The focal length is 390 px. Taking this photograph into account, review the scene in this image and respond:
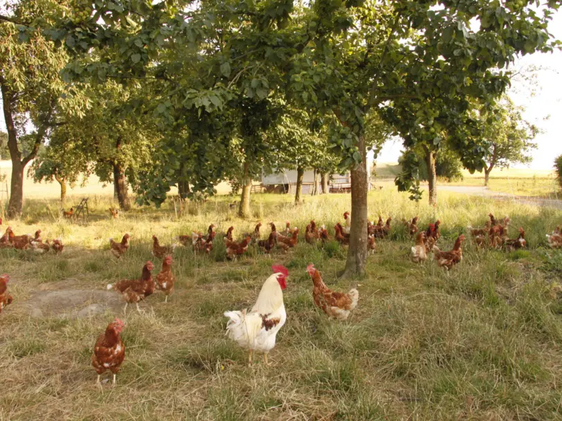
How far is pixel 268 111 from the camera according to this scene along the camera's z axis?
6262 millimetres

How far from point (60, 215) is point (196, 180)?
11205 millimetres

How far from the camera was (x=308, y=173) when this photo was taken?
37.9 m

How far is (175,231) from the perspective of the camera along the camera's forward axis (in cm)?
1113

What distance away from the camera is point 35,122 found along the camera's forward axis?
1475 centimetres

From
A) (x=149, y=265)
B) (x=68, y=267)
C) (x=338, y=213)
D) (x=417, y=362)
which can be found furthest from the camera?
(x=338, y=213)

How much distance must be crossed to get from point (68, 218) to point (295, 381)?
1379cm

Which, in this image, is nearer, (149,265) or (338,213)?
(149,265)

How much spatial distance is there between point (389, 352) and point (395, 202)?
458 inches

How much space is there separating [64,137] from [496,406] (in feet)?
58.2

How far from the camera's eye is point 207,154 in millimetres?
4477

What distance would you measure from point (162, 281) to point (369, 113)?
4.97m

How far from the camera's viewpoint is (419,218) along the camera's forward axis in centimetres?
1116

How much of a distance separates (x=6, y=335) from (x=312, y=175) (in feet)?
111

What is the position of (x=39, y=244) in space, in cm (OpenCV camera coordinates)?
(-538, 75, 863)

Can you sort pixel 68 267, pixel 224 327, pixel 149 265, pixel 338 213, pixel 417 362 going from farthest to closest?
pixel 338 213 → pixel 68 267 → pixel 149 265 → pixel 224 327 → pixel 417 362

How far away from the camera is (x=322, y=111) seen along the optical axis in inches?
184

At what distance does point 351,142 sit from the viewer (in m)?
4.33

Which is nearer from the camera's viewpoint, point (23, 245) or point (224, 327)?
point (224, 327)

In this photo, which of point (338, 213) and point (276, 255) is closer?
point (276, 255)

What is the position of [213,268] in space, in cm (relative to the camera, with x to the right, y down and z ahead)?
(-134, 115, 769)

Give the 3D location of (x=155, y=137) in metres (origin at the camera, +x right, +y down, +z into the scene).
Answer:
(-5.48, -3.20, 16.92)

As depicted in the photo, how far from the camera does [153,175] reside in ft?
15.0
